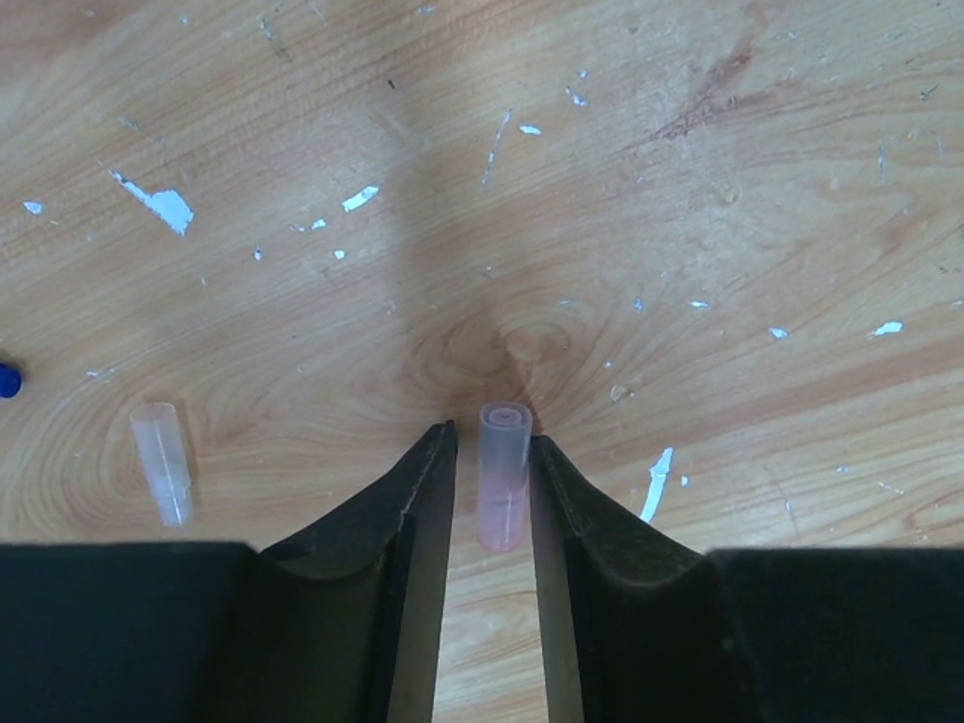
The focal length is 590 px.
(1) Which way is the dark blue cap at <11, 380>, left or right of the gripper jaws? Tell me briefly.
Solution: Should be left.
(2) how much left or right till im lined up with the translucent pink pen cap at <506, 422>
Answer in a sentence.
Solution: It's 0.5 cm to the right.
